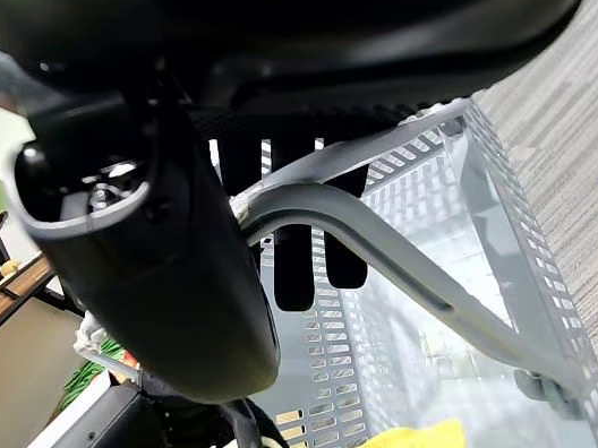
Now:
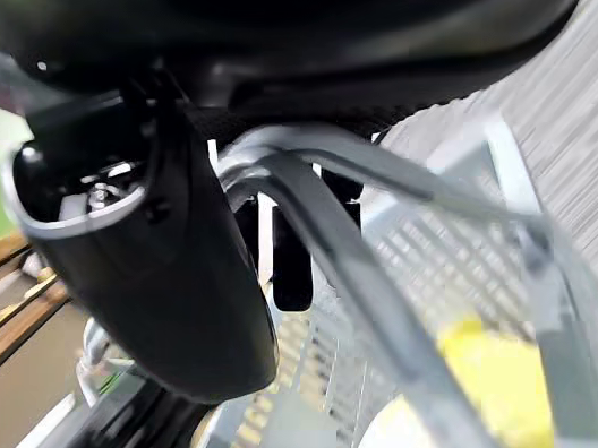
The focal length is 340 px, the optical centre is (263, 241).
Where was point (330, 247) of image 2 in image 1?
moved
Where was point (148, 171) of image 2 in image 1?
on the gripper
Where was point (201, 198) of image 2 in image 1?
on the gripper
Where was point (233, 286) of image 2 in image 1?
on the gripper
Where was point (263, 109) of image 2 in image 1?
on the gripper
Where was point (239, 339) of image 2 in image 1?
on the gripper
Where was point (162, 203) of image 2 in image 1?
on the gripper
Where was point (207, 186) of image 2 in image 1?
on the gripper
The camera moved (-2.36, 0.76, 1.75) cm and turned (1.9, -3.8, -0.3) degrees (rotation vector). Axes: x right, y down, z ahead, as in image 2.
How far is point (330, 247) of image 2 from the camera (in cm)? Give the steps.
In image 1: it moved, so can't triangulate
Estimated depth ≈ 7.6 cm
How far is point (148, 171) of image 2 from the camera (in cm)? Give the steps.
In image 1: it moves with the camera, so can't triangulate
Estimated depth ≈ 5.2 cm
